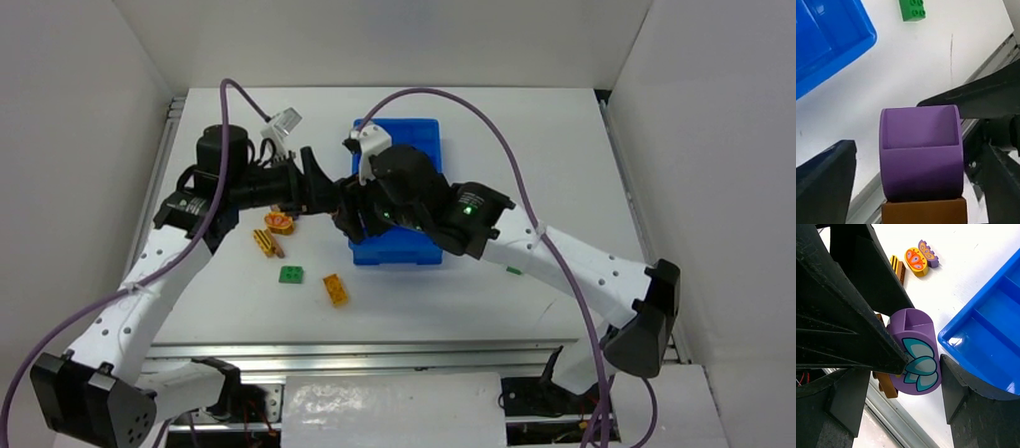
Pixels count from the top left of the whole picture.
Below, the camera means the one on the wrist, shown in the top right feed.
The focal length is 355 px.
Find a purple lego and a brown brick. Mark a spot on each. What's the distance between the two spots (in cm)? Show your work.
Purple lego: at (921, 151), depth ~ 13.5 cm
Brown brick: at (924, 213), depth ~ 13.1 cm
Difference across the image ~ 2.3 cm
Depth difference = 13.5 - 13.1 = 0.4 cm
Distance = sqrt(difference across the image**2 + depth difference**2) = sqrt(2.3**2 + 0.4**2) = 2.3 cm
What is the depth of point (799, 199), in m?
0.09
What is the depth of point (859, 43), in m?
0.37
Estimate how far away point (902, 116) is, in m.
0.15
